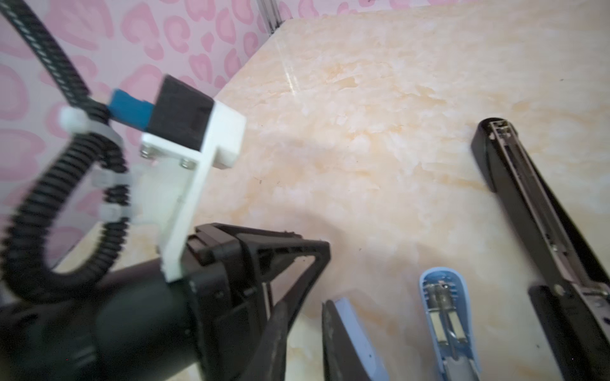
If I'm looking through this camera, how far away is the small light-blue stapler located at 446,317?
Estimated at 5.4 inches.
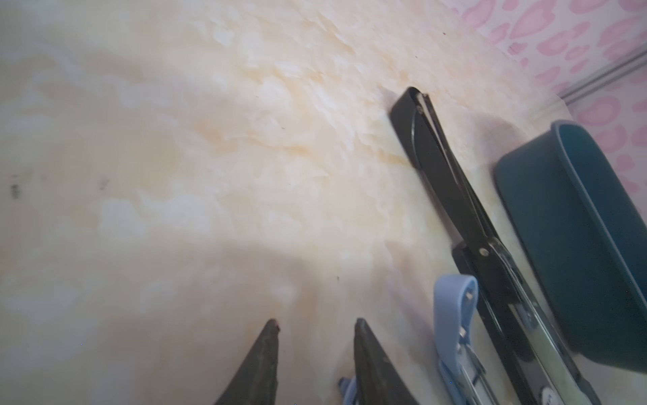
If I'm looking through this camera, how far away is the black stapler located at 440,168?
Estimated at 7.5 inches.
